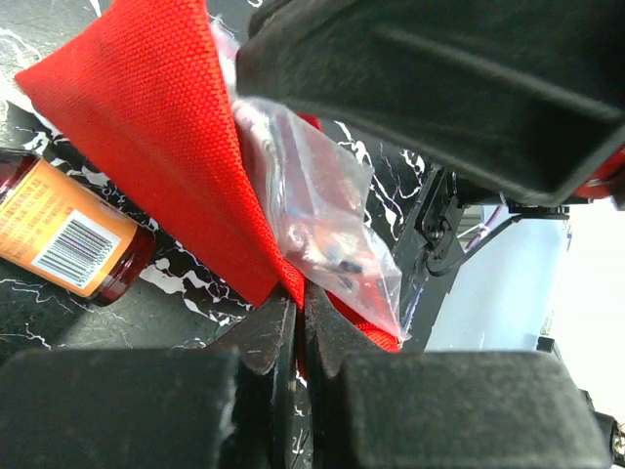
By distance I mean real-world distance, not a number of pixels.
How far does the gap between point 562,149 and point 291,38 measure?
6.1cm

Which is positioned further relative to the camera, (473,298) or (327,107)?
(473,298)

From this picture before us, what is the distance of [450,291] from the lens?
47.7 centimetres

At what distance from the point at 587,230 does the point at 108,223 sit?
1.079 m

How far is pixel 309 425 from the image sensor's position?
31.4 centimetres

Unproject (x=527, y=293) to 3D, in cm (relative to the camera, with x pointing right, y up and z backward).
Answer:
(40.2, -10.2, -68.5)

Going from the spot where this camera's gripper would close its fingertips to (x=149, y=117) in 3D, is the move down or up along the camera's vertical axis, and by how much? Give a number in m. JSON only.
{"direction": "up", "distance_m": 0.049}

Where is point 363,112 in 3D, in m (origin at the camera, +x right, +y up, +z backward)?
(0.013, 0.029, -0.088)

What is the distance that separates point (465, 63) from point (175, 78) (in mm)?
62

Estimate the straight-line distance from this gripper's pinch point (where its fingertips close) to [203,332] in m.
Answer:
0.124

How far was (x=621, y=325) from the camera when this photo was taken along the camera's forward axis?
0.778 m

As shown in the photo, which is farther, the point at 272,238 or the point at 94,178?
the point at 94,178

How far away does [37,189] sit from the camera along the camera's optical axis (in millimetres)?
151

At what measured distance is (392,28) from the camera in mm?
74

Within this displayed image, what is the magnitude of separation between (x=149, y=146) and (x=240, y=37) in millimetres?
190

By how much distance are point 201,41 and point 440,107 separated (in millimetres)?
54

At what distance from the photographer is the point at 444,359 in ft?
0.109

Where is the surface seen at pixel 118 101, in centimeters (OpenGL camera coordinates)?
(-4.9, 3.6, -10.0)

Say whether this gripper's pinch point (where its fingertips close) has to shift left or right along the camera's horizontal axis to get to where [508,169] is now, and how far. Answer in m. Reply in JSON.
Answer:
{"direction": "right", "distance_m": 0.048}

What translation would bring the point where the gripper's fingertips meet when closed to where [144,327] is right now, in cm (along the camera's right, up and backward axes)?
(-9.1, -3.3, -7.1)

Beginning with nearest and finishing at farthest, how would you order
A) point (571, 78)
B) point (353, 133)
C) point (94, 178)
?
point (571, 78) → point (94, 178) → point (353, 133)

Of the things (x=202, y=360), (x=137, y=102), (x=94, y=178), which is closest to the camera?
(x=202, y=360)

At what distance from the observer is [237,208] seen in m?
0.099

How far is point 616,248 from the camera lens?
0.883 metres

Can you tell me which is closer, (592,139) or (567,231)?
(592,139)

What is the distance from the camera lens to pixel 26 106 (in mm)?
179

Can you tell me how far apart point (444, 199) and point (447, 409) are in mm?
447
